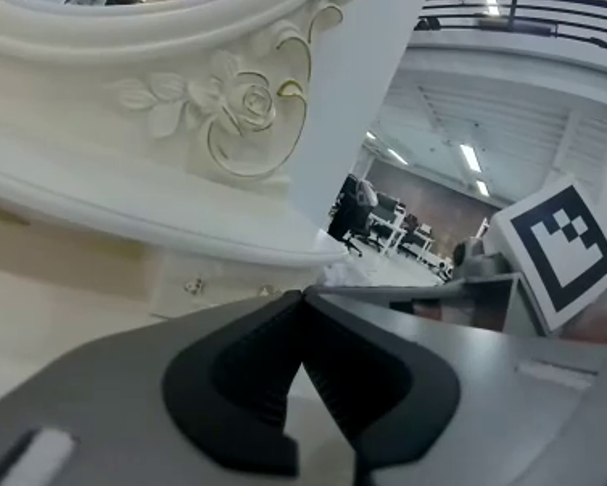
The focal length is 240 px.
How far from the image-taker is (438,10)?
2.21 m

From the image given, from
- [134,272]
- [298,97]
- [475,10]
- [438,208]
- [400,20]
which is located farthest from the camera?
[438,208]

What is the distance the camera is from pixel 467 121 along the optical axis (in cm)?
320.7

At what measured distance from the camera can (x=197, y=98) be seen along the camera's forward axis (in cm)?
19.9

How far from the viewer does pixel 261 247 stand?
17.7cm

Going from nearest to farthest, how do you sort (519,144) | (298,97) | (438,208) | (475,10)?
1. (298,97)
2. (475,10)
3. (519,144)
4. (438,208)

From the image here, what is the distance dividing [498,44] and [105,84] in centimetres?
330.5

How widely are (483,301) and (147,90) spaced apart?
29.6 centimetres

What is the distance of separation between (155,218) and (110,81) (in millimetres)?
148

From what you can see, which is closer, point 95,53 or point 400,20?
point 95,53

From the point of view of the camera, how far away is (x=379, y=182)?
510.0cm

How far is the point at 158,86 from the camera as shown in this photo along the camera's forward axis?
17.3 cm

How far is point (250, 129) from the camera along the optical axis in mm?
234

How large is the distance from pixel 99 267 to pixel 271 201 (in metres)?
0.21

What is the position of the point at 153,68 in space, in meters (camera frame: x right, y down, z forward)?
(-0.138, -0.149, 0.159)

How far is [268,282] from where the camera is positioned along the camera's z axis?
0.22 metres

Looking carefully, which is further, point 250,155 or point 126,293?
point 250,155

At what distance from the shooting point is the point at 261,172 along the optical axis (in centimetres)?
28.6

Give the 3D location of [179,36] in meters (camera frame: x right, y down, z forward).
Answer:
(-0.111, -0.173, 0.146)

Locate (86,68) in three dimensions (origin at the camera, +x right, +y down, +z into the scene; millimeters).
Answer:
(-184, -131, 124)

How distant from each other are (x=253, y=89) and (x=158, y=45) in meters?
0.10

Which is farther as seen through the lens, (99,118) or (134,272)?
(134,272)

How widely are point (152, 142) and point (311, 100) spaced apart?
0.738ft
